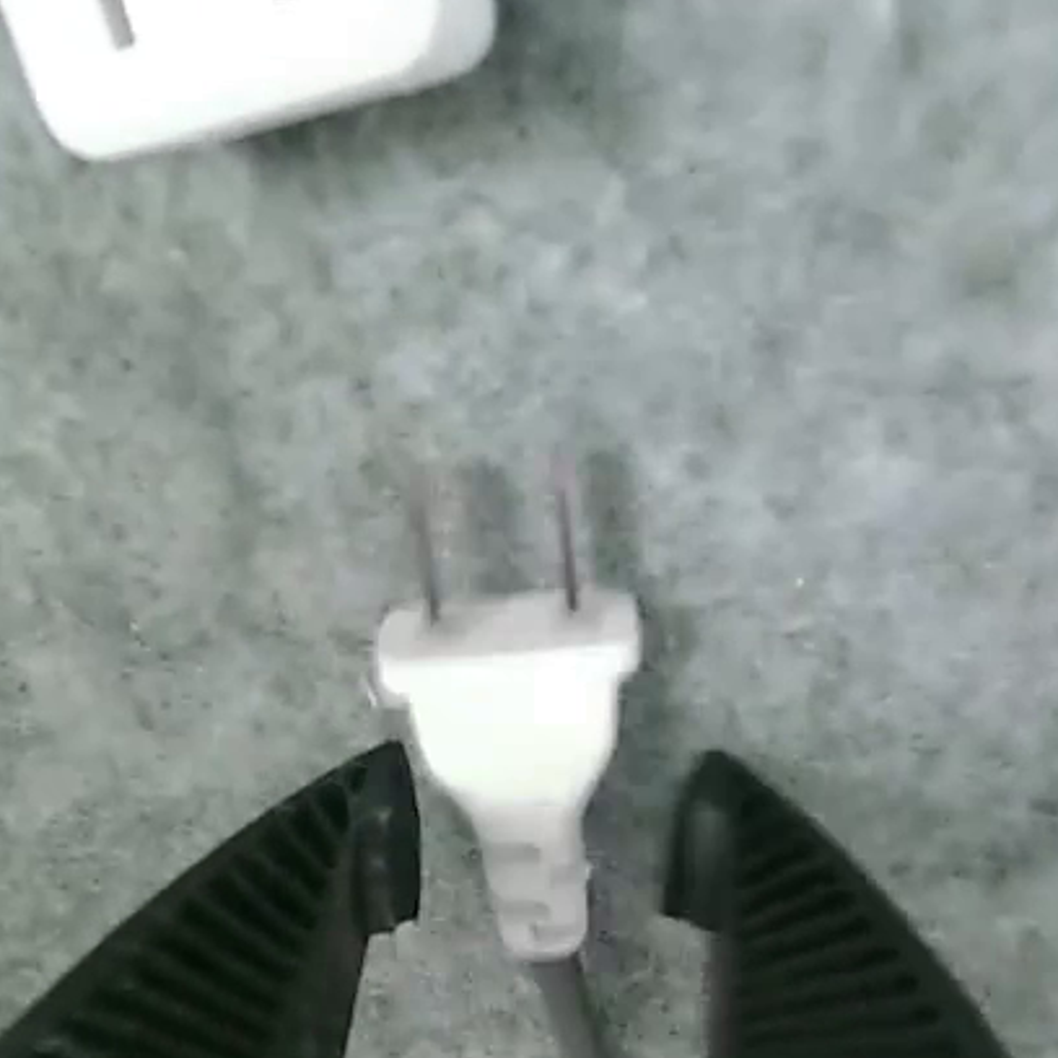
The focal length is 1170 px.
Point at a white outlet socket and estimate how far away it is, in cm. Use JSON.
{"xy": [245, 42], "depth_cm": 7.7}
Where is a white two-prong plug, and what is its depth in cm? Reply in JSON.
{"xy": [506, 711], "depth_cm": 10.9}
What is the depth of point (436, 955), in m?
0.14
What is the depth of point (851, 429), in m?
0.10
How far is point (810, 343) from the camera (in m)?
0.10
